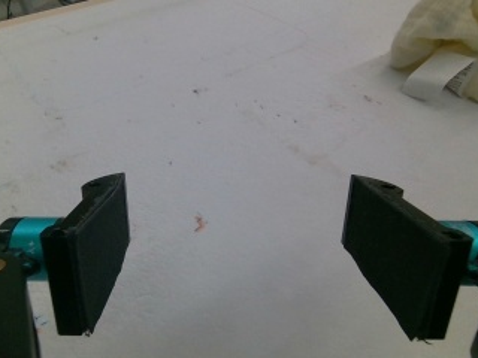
### how wide would u say the small white tag at pixel (447, 70) is
[inches]
roughly 1.7 in

